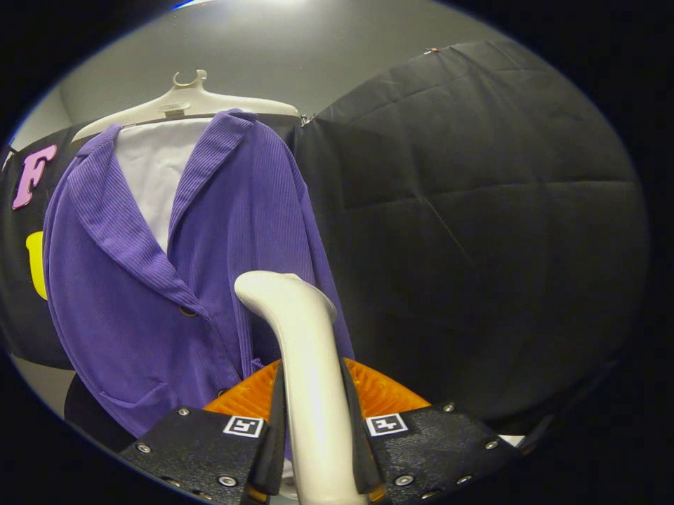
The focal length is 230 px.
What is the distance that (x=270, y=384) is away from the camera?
0.10 meters

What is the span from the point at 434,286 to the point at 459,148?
42.2 centimetres

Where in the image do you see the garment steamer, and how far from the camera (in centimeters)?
[296, 330], 12.7 centimeters

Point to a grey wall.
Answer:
(293, 56)

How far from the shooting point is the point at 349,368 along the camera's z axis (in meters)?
0.12

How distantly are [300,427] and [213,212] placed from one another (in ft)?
0.78

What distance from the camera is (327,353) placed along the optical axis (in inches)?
4.59

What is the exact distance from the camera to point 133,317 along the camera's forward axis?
0.16 meters

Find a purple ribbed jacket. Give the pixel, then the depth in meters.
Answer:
(152, 280), 0.158 meters

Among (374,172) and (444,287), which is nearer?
(444,287)

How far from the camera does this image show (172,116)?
0.21 m

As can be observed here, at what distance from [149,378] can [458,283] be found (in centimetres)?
62.8

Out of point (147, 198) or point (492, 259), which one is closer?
point (147, 198)

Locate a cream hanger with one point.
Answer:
[184,105]

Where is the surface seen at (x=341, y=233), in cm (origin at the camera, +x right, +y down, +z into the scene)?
(1.9, -8.6, 88.9)

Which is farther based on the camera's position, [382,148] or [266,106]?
[382,148]

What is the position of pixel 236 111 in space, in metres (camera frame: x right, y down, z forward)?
(-0.130, -0.225, 0.237)

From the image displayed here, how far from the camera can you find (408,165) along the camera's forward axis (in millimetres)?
620

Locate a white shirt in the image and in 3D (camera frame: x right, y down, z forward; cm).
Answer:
[156, 175], at (-20.9, -10.9, 19.6)

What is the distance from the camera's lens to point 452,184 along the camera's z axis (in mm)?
509

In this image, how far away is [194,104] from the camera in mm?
229

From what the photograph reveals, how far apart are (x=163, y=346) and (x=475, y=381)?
0.69 meters
